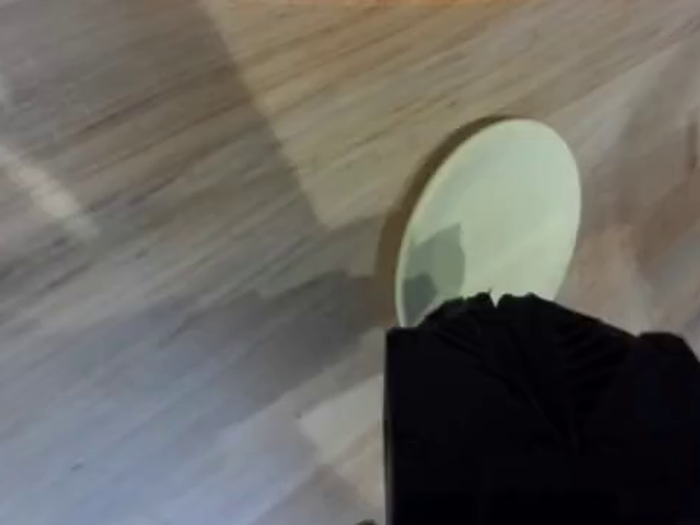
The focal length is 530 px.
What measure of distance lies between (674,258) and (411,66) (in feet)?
0.92

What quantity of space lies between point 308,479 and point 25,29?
180 mm

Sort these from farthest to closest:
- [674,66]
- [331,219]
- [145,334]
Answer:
[674,66]
[331,219]
[145,334]

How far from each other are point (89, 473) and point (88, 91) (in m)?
0.11

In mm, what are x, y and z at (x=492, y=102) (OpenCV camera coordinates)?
(57, -64, 211)

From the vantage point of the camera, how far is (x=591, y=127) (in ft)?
0.83

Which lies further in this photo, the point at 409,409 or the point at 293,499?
the point at 293,499

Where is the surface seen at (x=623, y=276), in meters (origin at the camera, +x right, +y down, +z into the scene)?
(0.171, 0.009, 0.325)

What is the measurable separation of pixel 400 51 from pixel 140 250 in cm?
10.5

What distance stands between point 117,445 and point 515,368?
0.401 ft

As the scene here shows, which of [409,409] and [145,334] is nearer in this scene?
[409,409]

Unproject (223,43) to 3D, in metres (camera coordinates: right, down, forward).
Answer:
(-0.034, -0.059, 0.146)

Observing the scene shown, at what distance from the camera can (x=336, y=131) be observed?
17.4cm

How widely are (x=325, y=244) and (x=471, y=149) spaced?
0.07 m

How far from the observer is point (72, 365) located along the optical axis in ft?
0.49

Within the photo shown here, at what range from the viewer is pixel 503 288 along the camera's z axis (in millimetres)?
248

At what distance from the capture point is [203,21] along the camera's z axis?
141 mm

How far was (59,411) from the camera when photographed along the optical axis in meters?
0.15

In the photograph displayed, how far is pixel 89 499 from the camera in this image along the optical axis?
0.544 ft

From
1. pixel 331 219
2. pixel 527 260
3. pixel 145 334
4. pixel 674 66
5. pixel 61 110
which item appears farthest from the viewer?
pixel 674 66

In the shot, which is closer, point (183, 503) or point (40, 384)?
point (40, 384)

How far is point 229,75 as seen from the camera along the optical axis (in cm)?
15.0

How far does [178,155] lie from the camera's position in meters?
0.15
